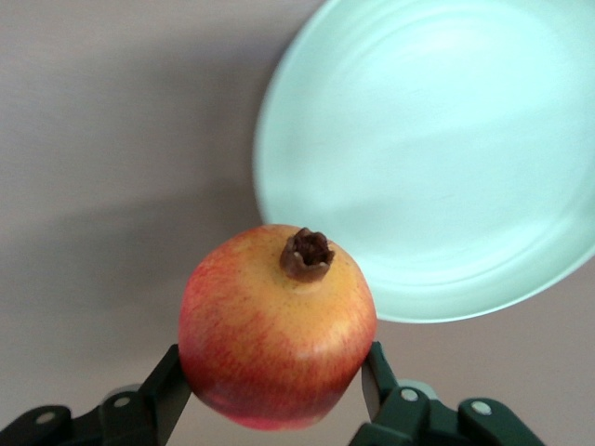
Toward the green plate at (426, 127): does the fruit at (277, 327) go closer to the camera or farther from the camera?
(A) farther (B) closer
(A)

Is the fruit at (277, 327) more than 0.03 m in width?
(A) Yes (B) No
(A)

In the photo, is the green plate at (426, 127) right or left of the fruit at (277, 327)?
(A) left (B) right
(B)

Where is the fruit at (277, 327) vertically in the frame compared to the green plate at (426, 127), up or down?
(A) up (B) down
(B)

